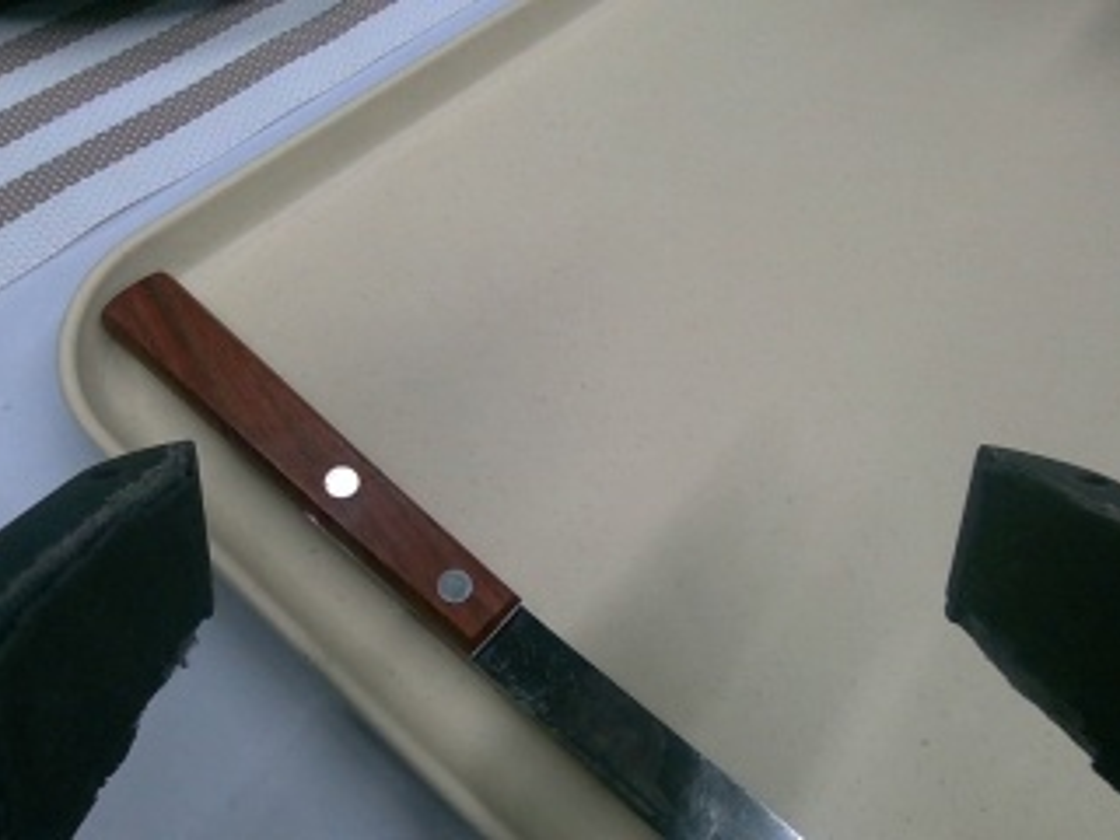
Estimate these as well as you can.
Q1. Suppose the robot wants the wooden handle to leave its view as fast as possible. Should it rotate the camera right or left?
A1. right

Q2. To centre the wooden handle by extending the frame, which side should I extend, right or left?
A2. left

